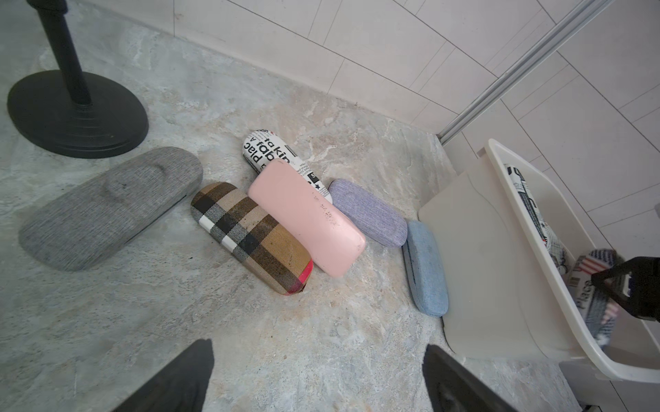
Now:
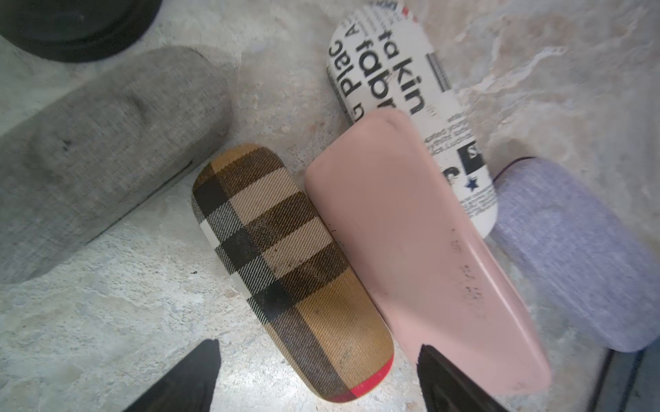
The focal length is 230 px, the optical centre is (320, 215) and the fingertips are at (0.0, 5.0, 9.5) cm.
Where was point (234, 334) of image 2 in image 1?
[224, 288]
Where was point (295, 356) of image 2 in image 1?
[267, 269]
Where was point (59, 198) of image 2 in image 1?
[123, 209]
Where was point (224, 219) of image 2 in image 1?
[215, 212]
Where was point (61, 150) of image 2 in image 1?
[121, 188]
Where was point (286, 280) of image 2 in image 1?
[253, 231]
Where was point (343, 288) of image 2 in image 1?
[280, 230]
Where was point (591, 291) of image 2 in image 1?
[377, 222]
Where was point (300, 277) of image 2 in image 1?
[259, 228]
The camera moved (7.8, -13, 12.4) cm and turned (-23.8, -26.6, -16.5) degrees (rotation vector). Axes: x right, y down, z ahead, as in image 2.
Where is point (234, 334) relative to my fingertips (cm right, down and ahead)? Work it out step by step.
In image 1: (224, 288)
Lens distortion: small
Corrected for the turn = (224, 288) rotated by (23.8, 26.6, 16.5) degrees = (335, 176)
Shift in y = 176 - 334 = -158 px
Pixels from centre = 176 - 215 = -39 px
Depth = (focal length · move down - pixels from centre · move ahead) / shift = (230 · (-13) - (-39) · 12.4) / (-158) = (-2990 - (-483.6)) / (-158) = -2506.4 / (-158) = 15.9 cm
Right of the camera ≈ -5.9 cm
Down from the camera ≈ 7.7 cm
From the fingertips = (right, down, depth) - fingertips = (-5.9, 7.7, 15.9) - (0.0, 5.0, 9.5) = (-5.9, 2.7, 6.4) cm
Between the fingers? no
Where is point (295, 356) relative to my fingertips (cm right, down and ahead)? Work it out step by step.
In image 1: (267, 269)
Lens distortion: small
Corrected for the turn = (267, 269) rotated by (23.8, 26.6, 16.5) degrees = (377, 170)
Shift in y = 170 - 356 = -186 px
Pixels from centre = 170 - 215 = -45 px
Depth = (focal length · move down - pixels from centre · move ahead) / shift = (230 · (-13) - (-45) · 12.4) / (-186) = (-2990 - (-558)) / (-186) = -2432 / (-186) = 13.1 cm
Right of the camera ≈ -1.4 cm
Down from the camera ≈ 7.5 cm
From the fingertips = (right, down, depth) - fingertips = (-1.4, 7.5, 13.1) - (0.0, 5.0, 9.5) = (-1.4, 2.5, 3.6) cm
Between the fingers? no
